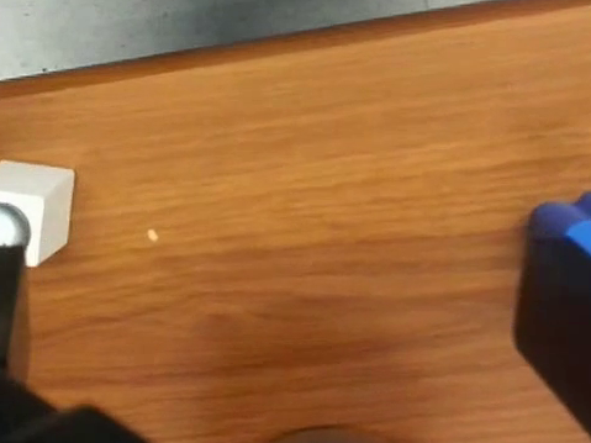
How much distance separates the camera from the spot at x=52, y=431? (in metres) Roughly 0.093 m.
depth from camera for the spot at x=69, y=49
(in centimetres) Approximately 108.7 cm.
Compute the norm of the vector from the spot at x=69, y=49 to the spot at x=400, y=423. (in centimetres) Straight line: 78.7 cm.
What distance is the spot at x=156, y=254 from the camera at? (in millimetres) 409 mm from the camera.
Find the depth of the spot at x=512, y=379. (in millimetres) It's roughly 433 mm from the lens.
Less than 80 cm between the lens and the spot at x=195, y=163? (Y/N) Y
